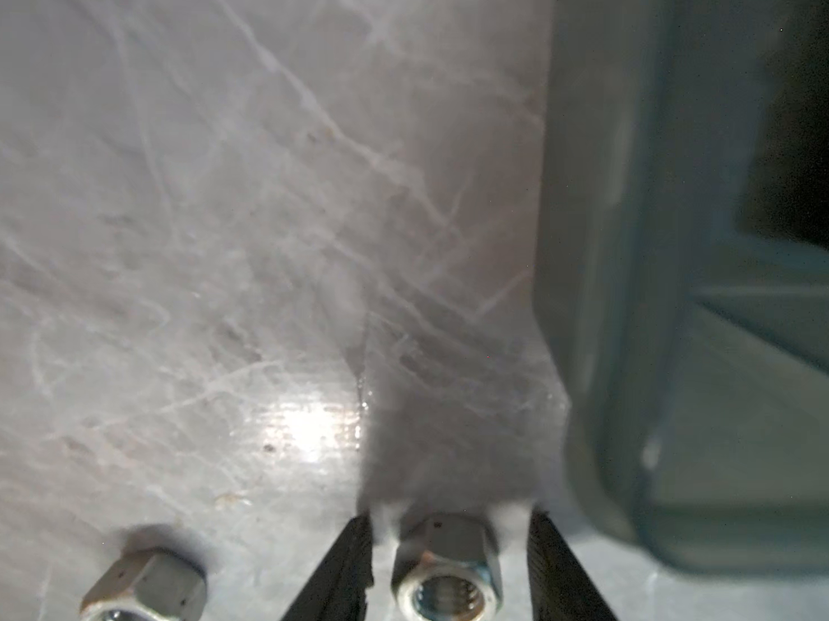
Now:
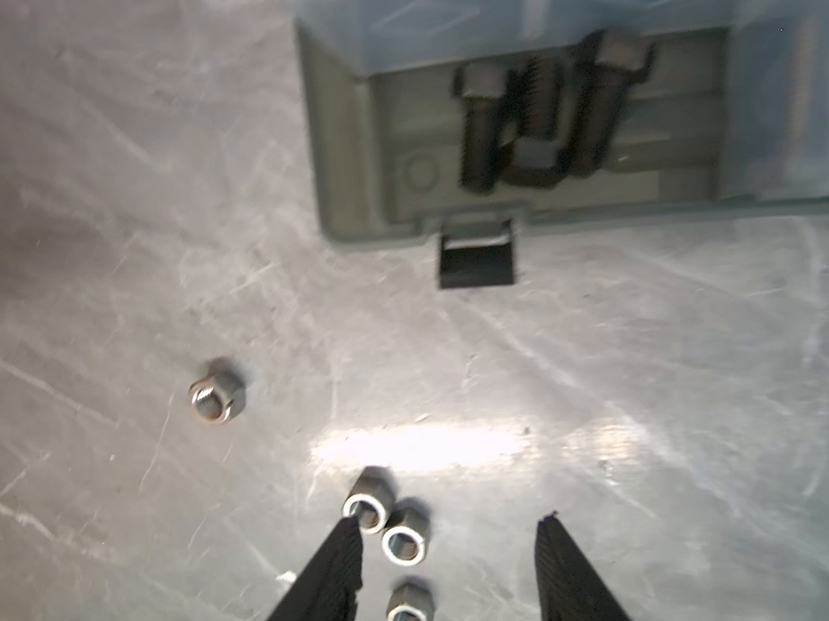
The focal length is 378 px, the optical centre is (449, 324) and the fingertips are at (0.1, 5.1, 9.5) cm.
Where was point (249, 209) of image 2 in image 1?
[203, 231]
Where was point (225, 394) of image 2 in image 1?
[168, 619]
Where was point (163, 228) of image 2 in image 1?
out of view
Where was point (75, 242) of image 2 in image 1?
out of view
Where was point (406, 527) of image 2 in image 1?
out of view
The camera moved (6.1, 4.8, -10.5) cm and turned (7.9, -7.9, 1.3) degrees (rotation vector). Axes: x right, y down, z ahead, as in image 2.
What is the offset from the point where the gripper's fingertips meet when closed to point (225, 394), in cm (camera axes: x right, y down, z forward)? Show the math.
In image 1: (168, 619)
Lens distortion: small
Corrected for the turn = (168, 619) rotated by (-7.9, 7.9, -1.3) degrees = (221, 686)
Shift in y = 686 − 394 = 292 px
Pixels from centre = 686 − 324 = 362 px
Depth = (focal length × move down − pixels from centre × move ahead) / shift = (378 × 4.8 − 362 × (-10.5)) / 292 = (1814.4 − (-3801)) / 292 = 5615.4 / 292 = 19.2 cm
Right of the camera ≈ -11.4 cm
Down from the camera ≈ 3.3 cm
From the fingertips = (right, down, depth) − fingertips = (-11.4, 3.3, 19.2) − (0.1, 5.1, 9.5) = (-11.5, -1.8, 9.7) cm
Between the fingers? no
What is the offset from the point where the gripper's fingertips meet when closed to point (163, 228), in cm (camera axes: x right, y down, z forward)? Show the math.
In image 1: out of view, so can't triangulate
Depth ≈ 19.6 cm
Right of the camera ≈ -14.9 cm
Down from the camera ≈ -4.7 cm
From the fingertips = (right, down, depth) − fingertips = (-14.9, -4.7, 19.6) − (0.1, 5.1, 9.5) = (-15.0, -9.8, 10.1) cm
Between the fingers? no
